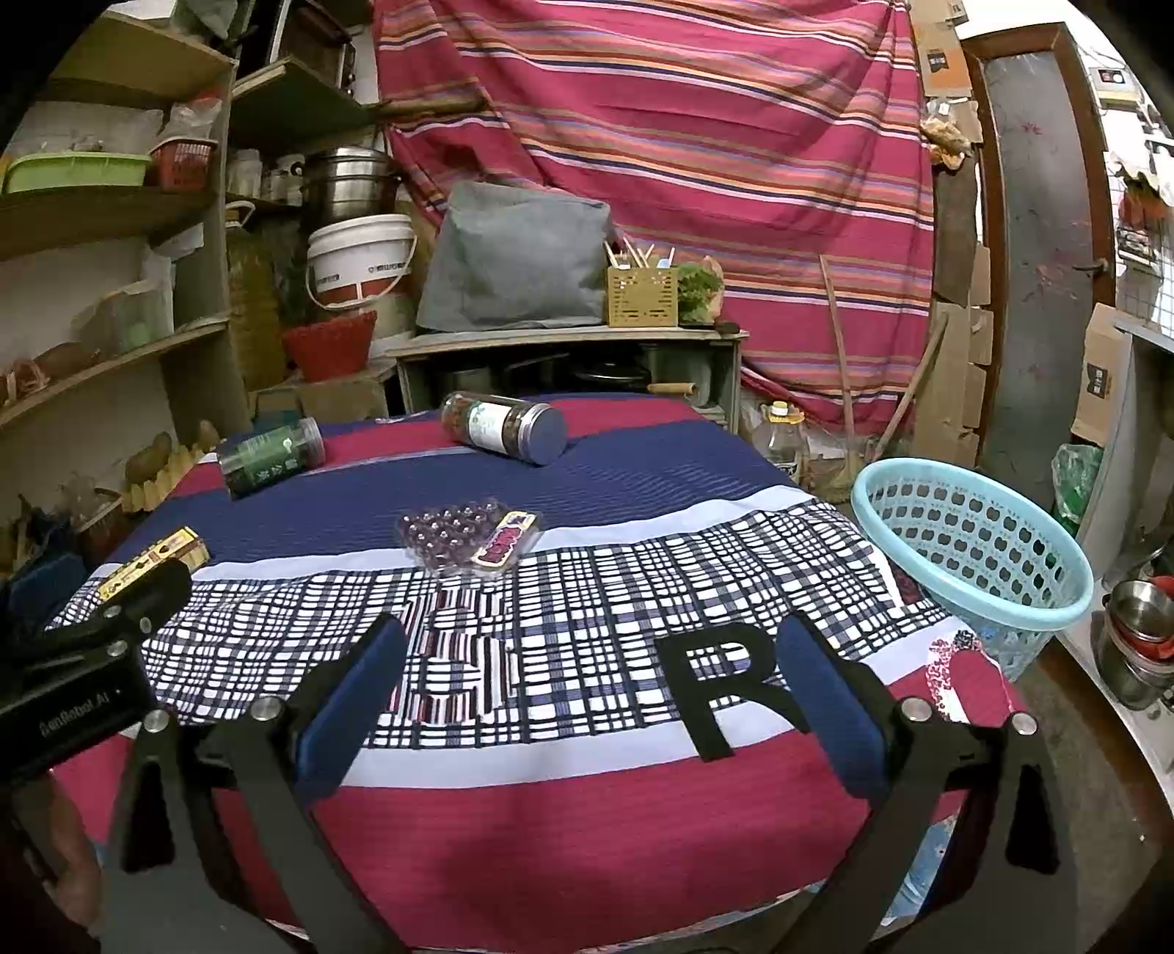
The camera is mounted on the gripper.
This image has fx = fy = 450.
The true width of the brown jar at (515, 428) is 5.4 centimetres.
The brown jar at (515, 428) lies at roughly 41.8 centimetres from the camera.
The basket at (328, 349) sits 81.8 centimetres from the camera.
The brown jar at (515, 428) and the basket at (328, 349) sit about 67.0 centimetres from each other.
